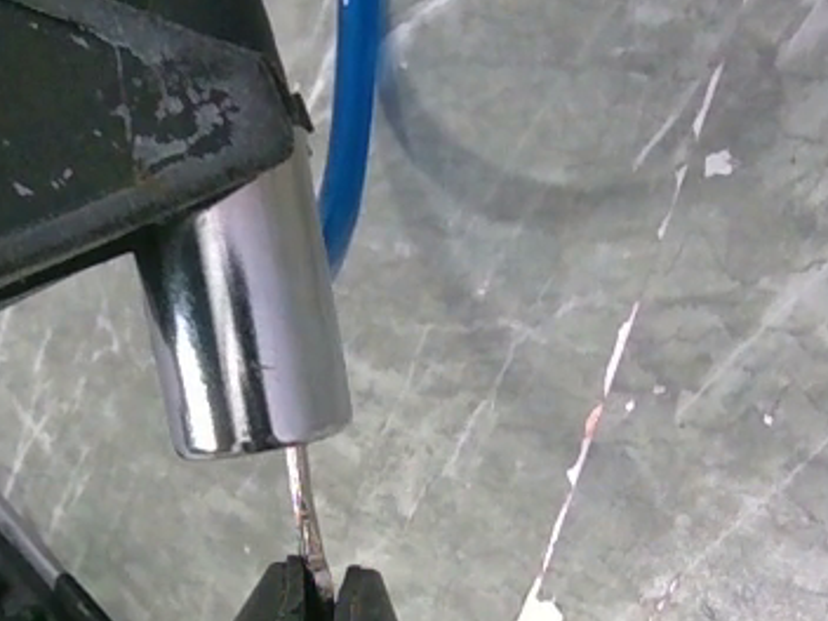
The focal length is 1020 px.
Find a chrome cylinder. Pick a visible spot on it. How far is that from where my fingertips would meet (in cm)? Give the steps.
Where the fingertips would meet: pixel (326, 589), depth ~ 14.9 cm
Chrome cylinder: pixel (234, 266), depth ~ 12.4 cm
Forward = object depth - fingertip depth = 12.4 - 14.9 = -2.5 cm
Right of the fingertips ~ -1.0 cm
Down from the fingertips ~ -4.2 cm
Total distance = sqrt(forward**2 + right**2 + down**2) = sqrt((-2.5)**2 + (-1.0)**2 + (-4.2)**2) = 5.0 cm
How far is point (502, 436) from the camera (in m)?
0.288
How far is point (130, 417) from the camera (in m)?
0.443
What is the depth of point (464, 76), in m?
0.293
